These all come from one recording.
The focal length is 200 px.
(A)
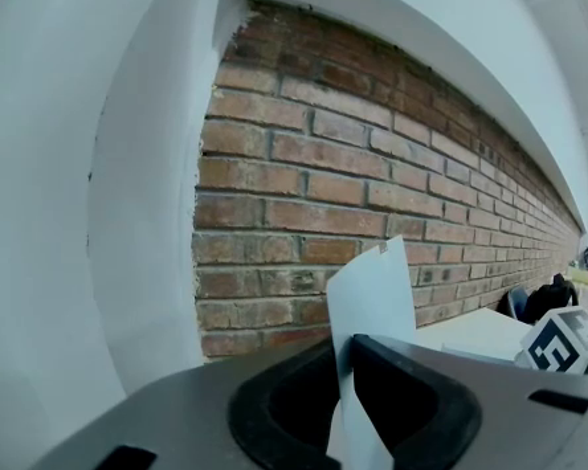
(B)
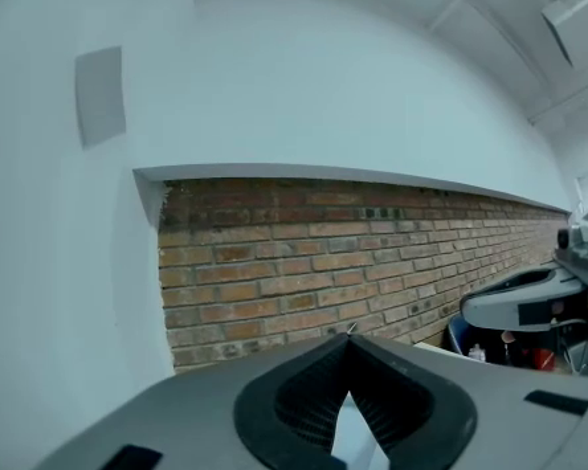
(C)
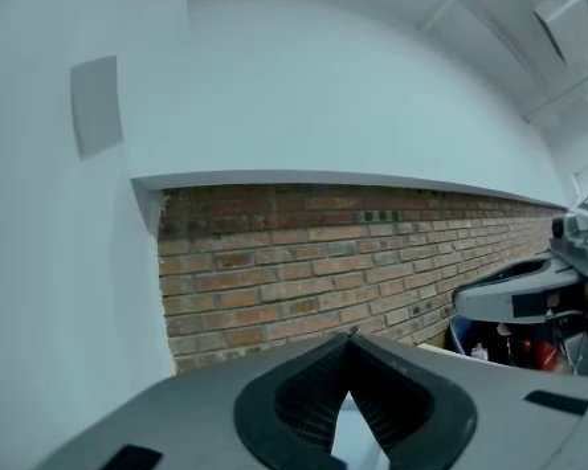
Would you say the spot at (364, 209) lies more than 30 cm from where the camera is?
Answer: Yes.
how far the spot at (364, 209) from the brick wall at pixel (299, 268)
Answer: It's about 33.9 cm.
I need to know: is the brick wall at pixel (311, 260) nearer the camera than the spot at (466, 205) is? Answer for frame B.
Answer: Yes.
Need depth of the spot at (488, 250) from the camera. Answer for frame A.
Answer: Roughly 47.6 cm.
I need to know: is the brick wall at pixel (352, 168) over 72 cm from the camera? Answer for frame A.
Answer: No.
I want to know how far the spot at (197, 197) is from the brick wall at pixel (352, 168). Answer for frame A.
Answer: About 27.3 cm.
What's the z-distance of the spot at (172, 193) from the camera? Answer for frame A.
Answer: About 28.7 cm.
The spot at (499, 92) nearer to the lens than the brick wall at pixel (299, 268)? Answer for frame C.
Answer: No.
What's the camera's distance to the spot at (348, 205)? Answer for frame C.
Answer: Roughly 72.7 cm from the viewpoint.
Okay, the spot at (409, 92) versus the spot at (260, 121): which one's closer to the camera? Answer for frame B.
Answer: The spot at (260, 121).
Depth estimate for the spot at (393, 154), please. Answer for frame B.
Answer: Roughly 62.1 cm.
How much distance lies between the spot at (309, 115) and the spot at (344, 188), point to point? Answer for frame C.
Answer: They're about 29.4 cm apart.
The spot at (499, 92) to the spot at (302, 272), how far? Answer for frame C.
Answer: About 309.3 cm apart.
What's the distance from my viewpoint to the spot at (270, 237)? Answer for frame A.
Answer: It's roughly 34.1 cm from the lens.
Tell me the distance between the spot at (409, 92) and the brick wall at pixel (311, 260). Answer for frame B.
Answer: approx 89.5 cm
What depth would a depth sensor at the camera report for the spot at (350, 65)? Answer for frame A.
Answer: About 33.0 cm from the camera.
